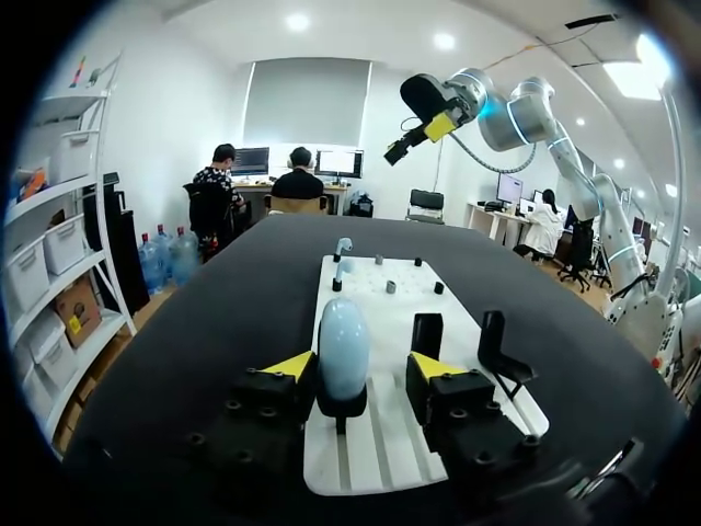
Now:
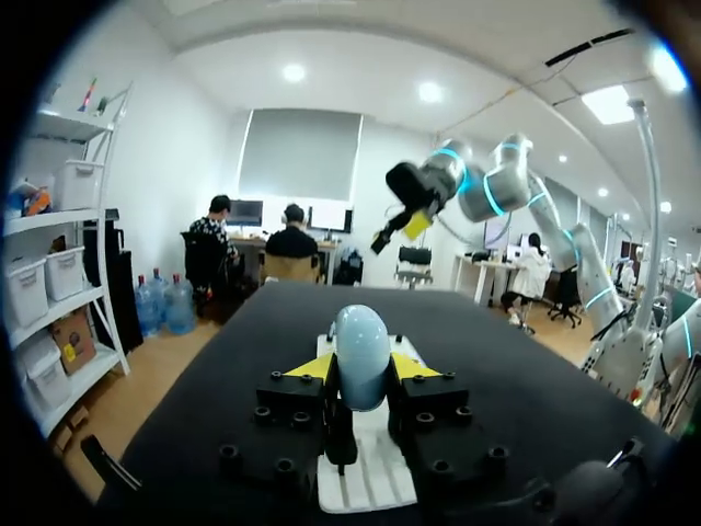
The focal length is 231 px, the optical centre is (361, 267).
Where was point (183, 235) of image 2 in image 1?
[186, 187]
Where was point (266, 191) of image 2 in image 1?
[273, 139]
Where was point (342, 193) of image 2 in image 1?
[351, 137]
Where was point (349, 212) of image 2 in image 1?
[359, 155]
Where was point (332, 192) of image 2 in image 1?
[341, 137]
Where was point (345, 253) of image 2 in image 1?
[355, 197]
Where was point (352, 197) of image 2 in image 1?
[361, 141]
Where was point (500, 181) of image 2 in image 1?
[524, 108]
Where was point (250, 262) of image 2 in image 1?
[257, 209]
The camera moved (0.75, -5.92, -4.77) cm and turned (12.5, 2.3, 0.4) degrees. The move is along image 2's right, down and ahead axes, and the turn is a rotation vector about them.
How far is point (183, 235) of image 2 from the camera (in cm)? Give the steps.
Match in image 1: (186, 187)
Lens distortion: too large to triangulate
Depth by eye ≈ 153.4 cm
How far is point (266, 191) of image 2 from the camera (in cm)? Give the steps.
Match in image 1: (273, 139)
Lens distortion: too large to triangulate
Depth by eye ≈ 267.8 cm
